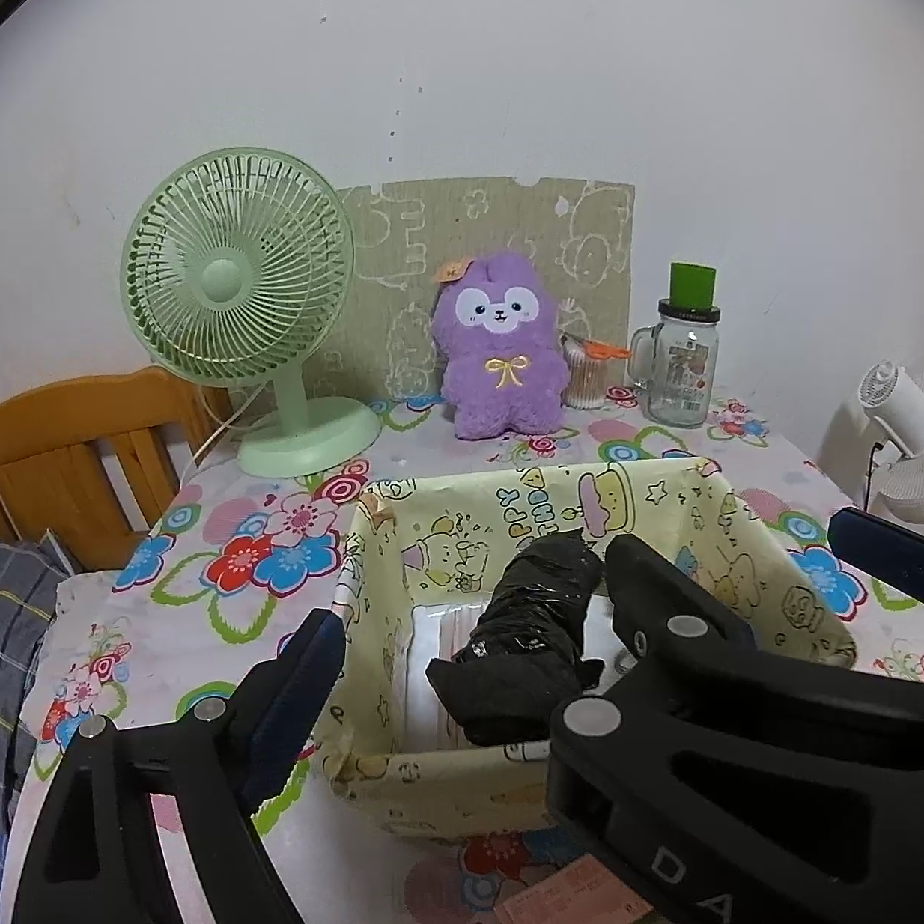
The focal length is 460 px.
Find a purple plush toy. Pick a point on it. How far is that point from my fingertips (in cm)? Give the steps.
Where the fingertips would meet: at (503, 610), depth ~ 13.1 cm
Purple plush toy: at (497, 337), depth ~ 46.0 cm
Ahead = object depth - fingertip depth = 46.0 - 13.1 = 32.9 cm
Right of the fingertips ~ -0.6 cm
Down from the fingertips ~ -19.4 cm
Total distance = sqrt(ahead**2 + right**2 + down**2) = sqrt(32.9**2 + (-0.6)**2 + (-19.4)**2) = 38.2 cm
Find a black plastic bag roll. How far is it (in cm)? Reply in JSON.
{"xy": [522, 661], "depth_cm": 14.9}
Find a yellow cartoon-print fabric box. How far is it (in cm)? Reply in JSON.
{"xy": [430, 540], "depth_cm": 24.9}
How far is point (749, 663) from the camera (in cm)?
6.1
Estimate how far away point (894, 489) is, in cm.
56.4
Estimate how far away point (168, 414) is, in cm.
51.4
